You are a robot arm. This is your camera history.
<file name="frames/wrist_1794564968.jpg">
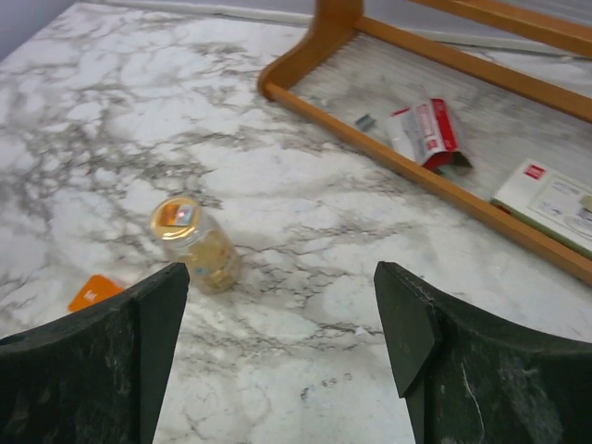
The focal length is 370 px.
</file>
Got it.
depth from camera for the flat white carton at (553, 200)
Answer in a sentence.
The camera is 28.9 centimeters from the flat white carton at (553, 200).
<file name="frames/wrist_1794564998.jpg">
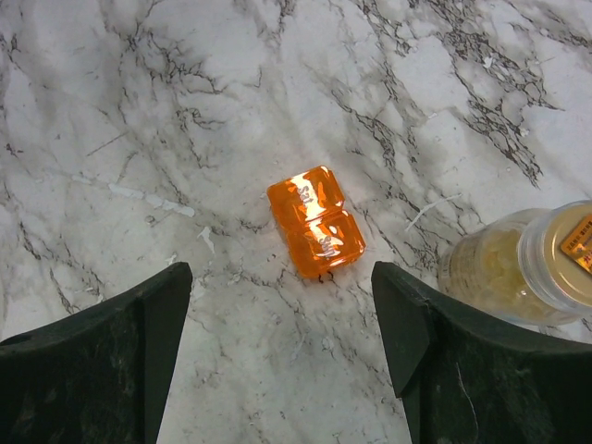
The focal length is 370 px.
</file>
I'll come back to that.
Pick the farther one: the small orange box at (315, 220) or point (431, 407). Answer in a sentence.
The small orange box at (315, 220) is further away.
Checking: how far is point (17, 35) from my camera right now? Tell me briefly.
Maybe 27.2 centimeters.
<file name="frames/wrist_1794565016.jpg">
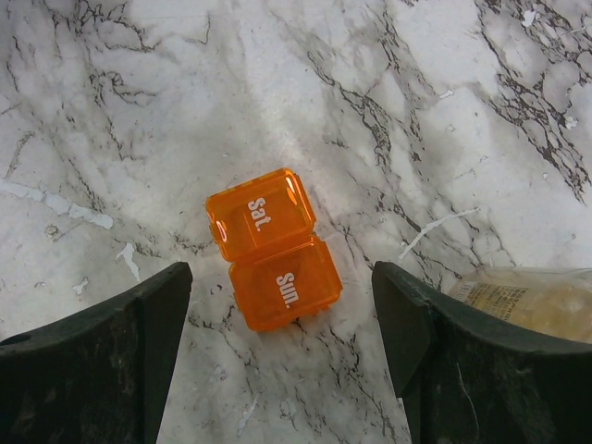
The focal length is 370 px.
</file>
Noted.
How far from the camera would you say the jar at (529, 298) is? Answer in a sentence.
The depth is 10.6 centimeters.
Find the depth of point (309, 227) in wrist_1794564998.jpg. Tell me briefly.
20.2 centimeters from the camera.
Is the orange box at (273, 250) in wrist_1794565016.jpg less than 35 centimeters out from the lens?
yes
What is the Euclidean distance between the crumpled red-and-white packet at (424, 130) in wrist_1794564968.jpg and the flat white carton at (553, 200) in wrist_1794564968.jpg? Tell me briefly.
Just about 12.3 centimeters.
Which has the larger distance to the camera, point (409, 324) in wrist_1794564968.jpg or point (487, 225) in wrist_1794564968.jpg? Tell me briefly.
Probably point (487, 225) in wrist_1794564968.jpg.
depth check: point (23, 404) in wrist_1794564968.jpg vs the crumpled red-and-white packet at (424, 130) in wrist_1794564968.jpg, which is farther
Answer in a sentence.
The crumpled red-and-white packet at (424, 130) in wrist_1794564968.jpg is farther.
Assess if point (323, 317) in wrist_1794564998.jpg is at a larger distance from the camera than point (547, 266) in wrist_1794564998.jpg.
yes
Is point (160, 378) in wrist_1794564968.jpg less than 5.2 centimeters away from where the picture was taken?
no
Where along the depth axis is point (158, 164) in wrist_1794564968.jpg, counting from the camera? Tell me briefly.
About 43.1 centimeters from the camera.
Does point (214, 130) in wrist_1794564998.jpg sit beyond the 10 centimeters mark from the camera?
yes
